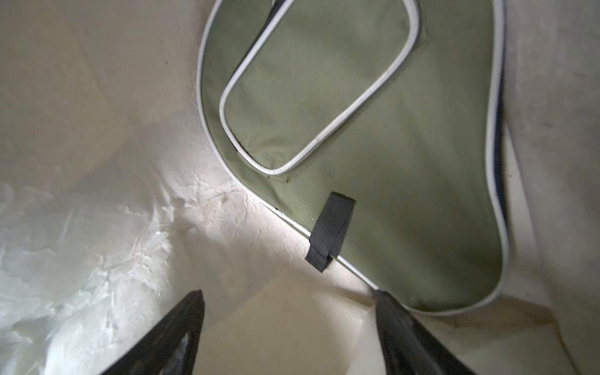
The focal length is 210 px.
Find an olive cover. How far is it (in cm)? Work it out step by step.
Pixel: (389, 162)
Edge pixels: (219, 158), (501, 158)
Apparent size = 501 - 219 = 282 px
Real size ≈ 23.5 cm
Distance = focal length · real size / apparent size = 210 · 23.5 / 282 = 17.5 cm
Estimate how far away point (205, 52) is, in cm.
20.9
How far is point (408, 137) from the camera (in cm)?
15.3
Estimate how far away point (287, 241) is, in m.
0.227
